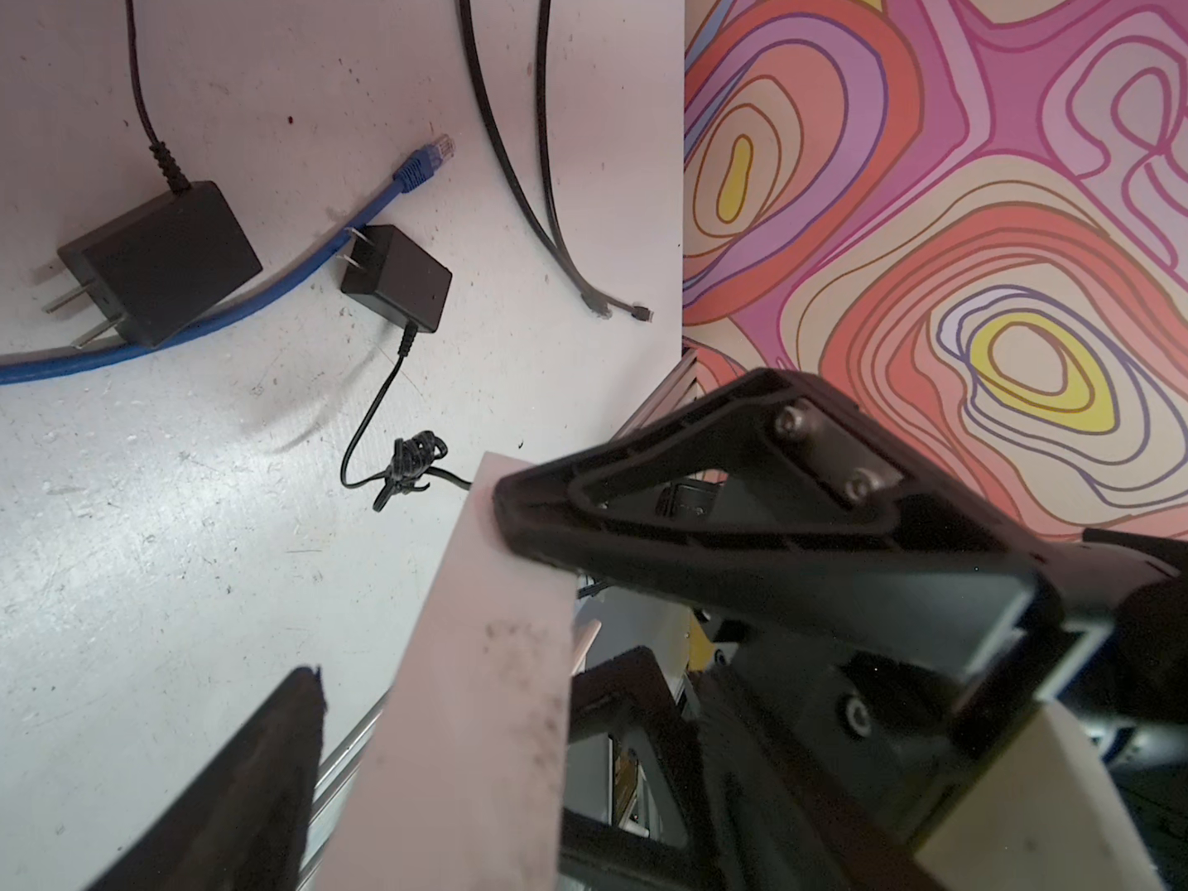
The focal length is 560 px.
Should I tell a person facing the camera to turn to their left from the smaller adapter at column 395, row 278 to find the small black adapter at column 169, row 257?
no
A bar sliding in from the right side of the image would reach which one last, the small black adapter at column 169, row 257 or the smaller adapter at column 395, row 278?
the small black adapter
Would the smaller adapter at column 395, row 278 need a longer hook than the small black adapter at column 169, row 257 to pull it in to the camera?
yes
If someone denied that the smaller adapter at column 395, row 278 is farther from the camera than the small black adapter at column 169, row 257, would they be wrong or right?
wrong
